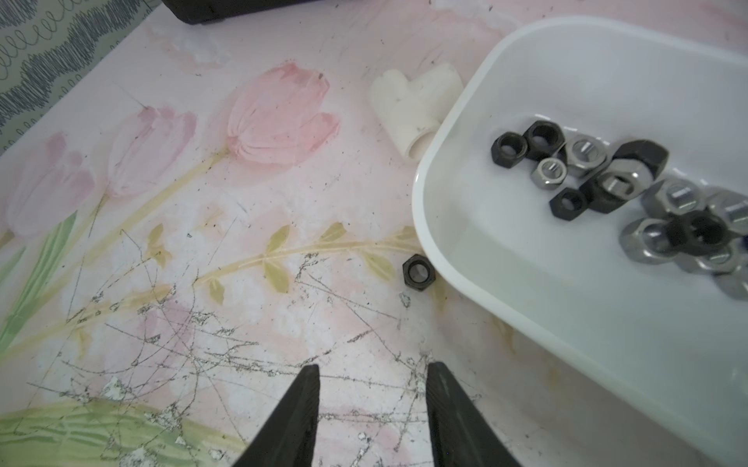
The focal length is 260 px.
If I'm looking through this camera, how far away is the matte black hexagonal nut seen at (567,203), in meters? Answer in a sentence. The distance from the camera to the matte black hexagonal nut seen at (567,203) is 0.18 meters.
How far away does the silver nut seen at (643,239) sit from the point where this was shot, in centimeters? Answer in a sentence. Seen from the camera, the silver nut seen at (643,239) lies at a depth of 17 centimeters.
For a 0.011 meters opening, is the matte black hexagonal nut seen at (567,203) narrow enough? no
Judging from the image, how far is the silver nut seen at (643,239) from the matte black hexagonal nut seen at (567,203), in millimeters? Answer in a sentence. The matte black hexagonal nut seen at (567,203) lies at a distance from the silver nut seen at (643,239) of about 46 millimeters.
